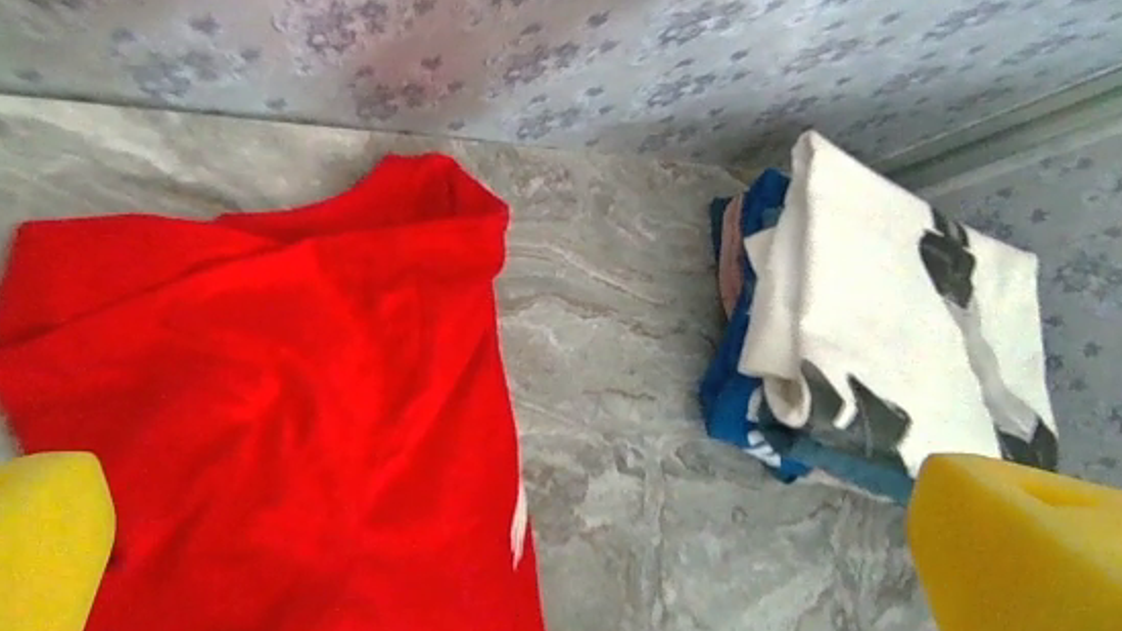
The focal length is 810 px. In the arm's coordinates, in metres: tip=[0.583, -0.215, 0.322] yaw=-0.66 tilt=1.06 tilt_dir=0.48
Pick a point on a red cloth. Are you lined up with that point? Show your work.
Red cloth: pixel (278, 380)
Where the gripper would land if it went straight down: (55, 571)
Gap right in the image ≈ 0.073 m
Gap up in the image ≈ 0.082 m
Image right, in the arm's axes = (cos(yaw), sin(yaw)) = (cos(-0.66), sin(-0.66)) = (0.790, -0.613)
Image up, in the arm's axes = (-sin(yaw), cos(yaw)) = (0.613, 0.790)
Move = gap right × image right + gap up × image up = 0.073 × (0.790, -0.613) + 0.082 × (0.613, 0.790) = (0.108, 0.020) m
Goal = tip + move = (0.583, -0.215) + (0.108, 0.020) = (0.691, -0.195) m
Length of the move = √(0.108² + 0.020²) = 0.110 m
Lined up (within 0.02 m)? 0.110 ≥ 0.02, so no
